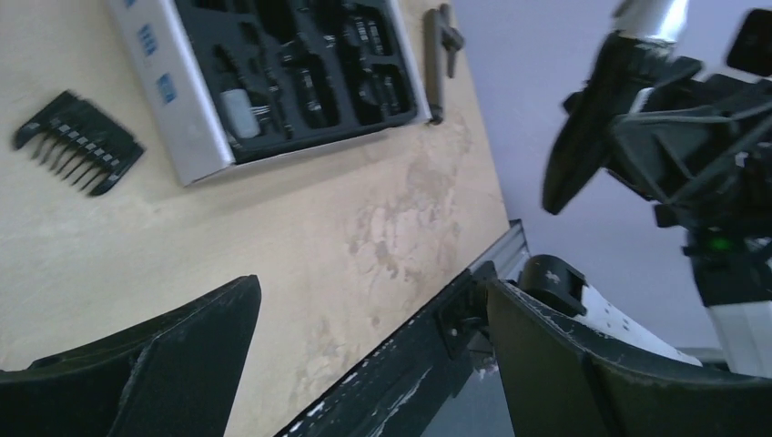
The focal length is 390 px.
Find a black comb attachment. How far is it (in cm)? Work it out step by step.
Position in the image: (86, 149)
Edges: (55, 173), (102, 113)
Apparent size = √((102 - 55)² + (173 - 113)²) = 76 px
Real size ≈ 4.3 cm
Depth = focal length × real size / apparent size = 390 × 4.3 / 76 = 22.1 cm
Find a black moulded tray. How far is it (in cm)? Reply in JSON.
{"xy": [301, 58], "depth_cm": 32.1}
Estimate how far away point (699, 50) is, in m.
0.578
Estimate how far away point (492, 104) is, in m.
0.766
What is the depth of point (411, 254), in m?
0.483
